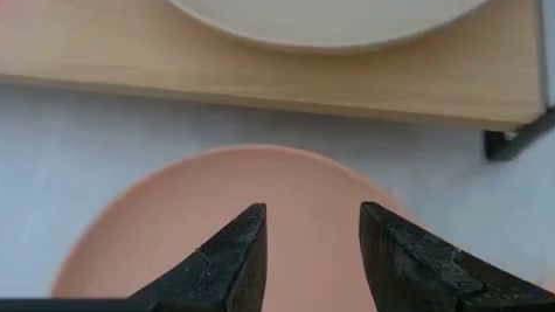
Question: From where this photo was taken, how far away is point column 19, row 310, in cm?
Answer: 3.4

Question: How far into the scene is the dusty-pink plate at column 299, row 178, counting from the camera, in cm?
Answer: 20.0

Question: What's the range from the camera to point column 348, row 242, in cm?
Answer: 19.4

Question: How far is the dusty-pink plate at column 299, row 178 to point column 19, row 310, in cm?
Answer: 17.0

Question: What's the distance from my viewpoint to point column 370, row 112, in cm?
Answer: 17.5

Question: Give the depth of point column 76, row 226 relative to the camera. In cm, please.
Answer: 21.5

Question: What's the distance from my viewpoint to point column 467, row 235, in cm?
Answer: 19.5

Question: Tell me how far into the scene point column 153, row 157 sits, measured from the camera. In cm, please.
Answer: 22.3

